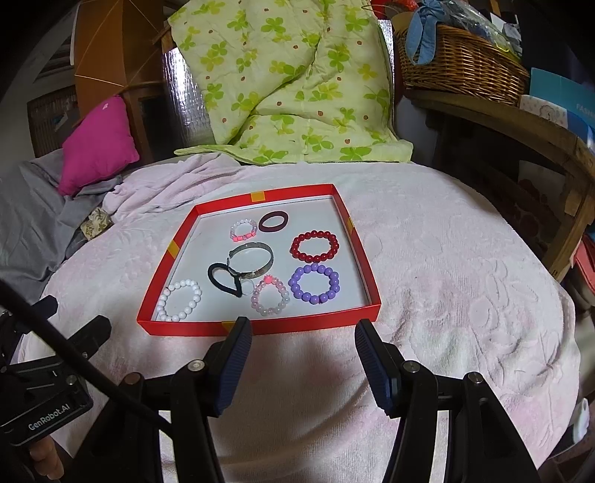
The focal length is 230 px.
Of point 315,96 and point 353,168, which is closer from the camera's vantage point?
point 353,168

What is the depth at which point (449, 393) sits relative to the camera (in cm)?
6.3

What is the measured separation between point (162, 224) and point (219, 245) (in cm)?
20.5

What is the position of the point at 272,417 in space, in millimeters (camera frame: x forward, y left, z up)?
(159, 25, -130)

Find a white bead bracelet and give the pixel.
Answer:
(179, 300)

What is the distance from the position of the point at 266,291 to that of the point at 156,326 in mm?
135

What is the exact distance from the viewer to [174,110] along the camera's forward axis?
0.774 meters

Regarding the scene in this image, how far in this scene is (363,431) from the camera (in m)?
0.141

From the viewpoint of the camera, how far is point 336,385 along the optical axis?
176 millimetres

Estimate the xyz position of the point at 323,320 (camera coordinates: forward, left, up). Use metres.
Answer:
(0.207, -0.021, -0.054)

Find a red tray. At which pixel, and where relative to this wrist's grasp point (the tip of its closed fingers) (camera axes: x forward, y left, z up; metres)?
(260, 328), offset (0.080, 0.041, -0.027)

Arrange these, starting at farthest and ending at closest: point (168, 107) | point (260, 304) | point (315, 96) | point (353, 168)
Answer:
1. point (168, 107)
2. point (315, 96)
3. point (353, 168)
4. point (260, 304)

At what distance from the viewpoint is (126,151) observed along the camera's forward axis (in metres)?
0.565

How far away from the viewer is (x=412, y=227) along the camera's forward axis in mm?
339

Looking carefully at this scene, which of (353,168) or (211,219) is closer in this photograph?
(211,219)

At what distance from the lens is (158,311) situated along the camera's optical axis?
240 millimetres

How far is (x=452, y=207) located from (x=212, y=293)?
460 millimetres

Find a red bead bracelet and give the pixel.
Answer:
(314,246)

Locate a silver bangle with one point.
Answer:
[251, 259]

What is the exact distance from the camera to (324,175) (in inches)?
20.50

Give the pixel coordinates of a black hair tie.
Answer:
(222, 279)

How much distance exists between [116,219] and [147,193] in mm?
160

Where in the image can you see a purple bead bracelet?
(314, 283)
